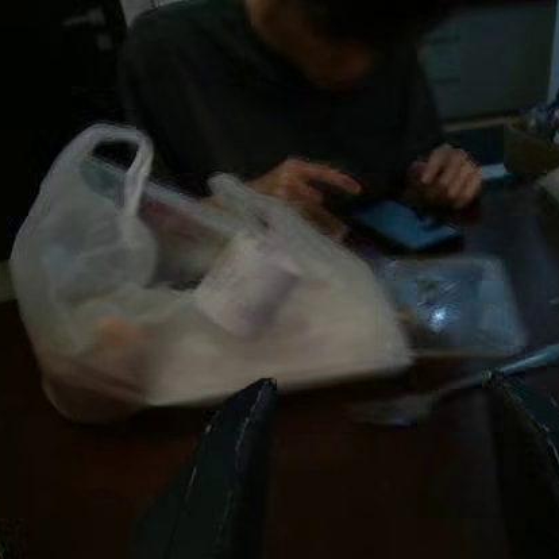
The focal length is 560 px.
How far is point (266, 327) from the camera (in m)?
0.366
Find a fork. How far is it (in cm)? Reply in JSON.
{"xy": [404, 411], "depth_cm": 36.5}
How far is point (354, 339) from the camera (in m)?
0.379
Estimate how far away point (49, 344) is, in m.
0.358
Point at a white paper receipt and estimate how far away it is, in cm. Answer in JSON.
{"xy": [254, 276], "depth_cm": 34.2}
